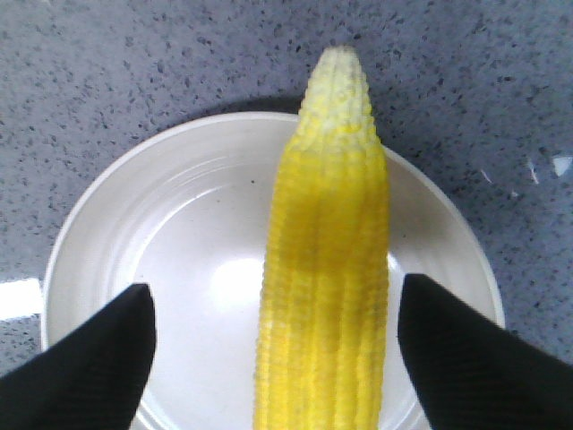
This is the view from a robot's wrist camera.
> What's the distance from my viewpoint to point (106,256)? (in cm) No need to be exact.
20 centimeters
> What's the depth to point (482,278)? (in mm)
173 millimeters
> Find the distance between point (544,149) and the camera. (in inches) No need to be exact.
7 inches
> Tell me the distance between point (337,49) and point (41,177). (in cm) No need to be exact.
16 centimeters
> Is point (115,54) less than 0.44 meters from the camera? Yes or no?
yes
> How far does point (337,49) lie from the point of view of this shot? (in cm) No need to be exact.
15 centimeters
